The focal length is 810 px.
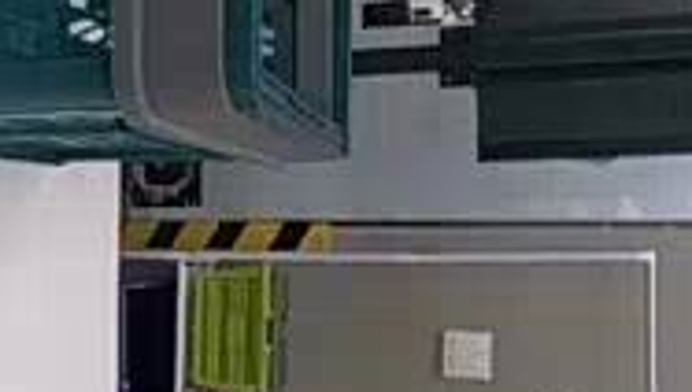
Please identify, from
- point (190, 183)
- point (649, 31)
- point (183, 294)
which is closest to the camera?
point (649, 31)

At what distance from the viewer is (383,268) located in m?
2.274

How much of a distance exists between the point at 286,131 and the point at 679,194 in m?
2.026

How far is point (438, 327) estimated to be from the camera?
7.335 ft

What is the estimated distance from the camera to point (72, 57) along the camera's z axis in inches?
12.52

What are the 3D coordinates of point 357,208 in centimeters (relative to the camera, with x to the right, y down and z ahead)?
(2.1, 3.8, 230.9)

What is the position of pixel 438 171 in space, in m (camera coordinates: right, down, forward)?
(0.239, -0.063, 2.286)

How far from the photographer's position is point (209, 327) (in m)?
1.994

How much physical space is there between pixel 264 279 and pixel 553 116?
2.585 feet

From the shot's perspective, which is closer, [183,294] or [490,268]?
[183,294]

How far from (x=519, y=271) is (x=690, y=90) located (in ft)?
2.616

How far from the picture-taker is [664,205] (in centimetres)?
223.8

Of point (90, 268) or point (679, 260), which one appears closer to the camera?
point (90, 268)

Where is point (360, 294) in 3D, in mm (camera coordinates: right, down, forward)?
(32, 275, 2274)

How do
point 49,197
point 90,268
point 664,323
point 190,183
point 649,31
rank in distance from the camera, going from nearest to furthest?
point 49,197
point 90,268
point 649,31
point 664,323
point 190,183

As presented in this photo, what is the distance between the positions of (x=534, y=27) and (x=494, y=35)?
71 millimetres

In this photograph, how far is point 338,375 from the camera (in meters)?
2.257

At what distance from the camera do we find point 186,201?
236.7cm

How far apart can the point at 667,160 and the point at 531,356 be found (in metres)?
0.612

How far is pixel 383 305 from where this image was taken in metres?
2.262

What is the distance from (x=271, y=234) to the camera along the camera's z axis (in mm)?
2315

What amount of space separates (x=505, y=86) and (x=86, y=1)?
1.294 meters
